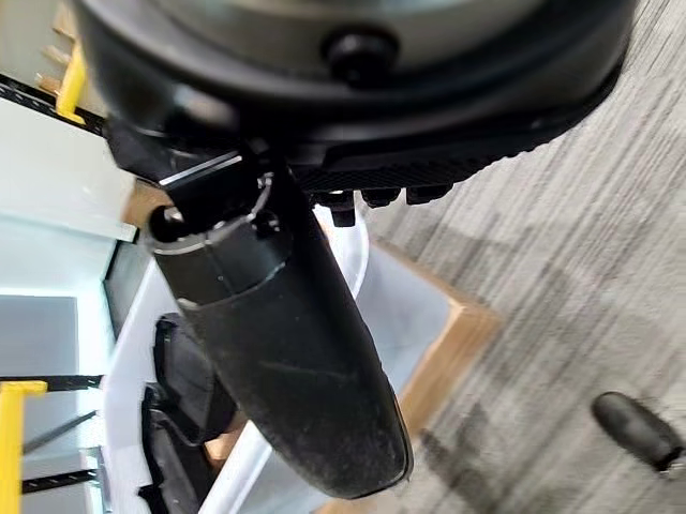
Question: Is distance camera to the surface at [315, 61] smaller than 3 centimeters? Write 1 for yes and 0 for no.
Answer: 0

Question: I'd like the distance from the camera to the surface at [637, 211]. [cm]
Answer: 52.4 centimeters

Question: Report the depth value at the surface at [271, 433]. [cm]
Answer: 8.2 centimeters

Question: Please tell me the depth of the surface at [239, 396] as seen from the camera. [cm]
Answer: 7.8 centimeters

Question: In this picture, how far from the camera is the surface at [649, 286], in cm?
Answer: 49.8 centimeters

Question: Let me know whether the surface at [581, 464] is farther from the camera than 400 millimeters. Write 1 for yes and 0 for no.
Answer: 1

